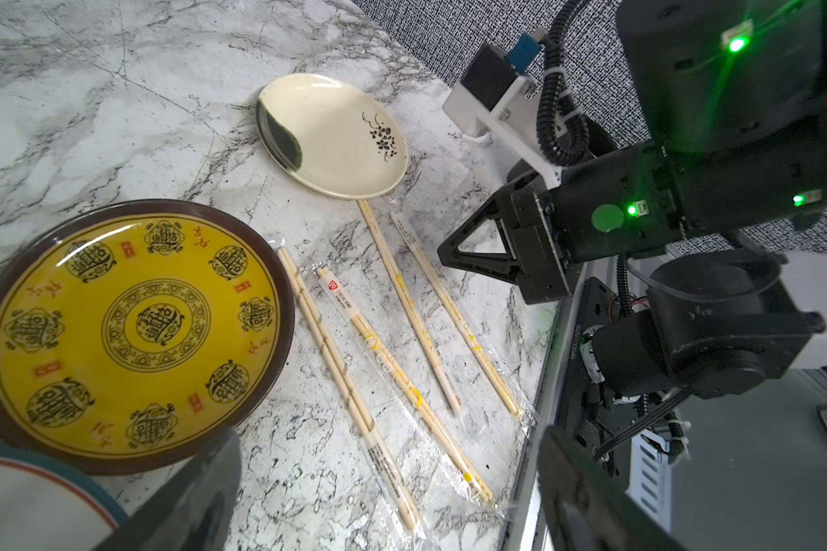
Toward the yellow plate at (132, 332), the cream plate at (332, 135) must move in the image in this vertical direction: down.
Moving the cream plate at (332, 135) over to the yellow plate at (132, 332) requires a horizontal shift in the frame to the left.
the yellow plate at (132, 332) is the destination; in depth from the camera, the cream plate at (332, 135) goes closer
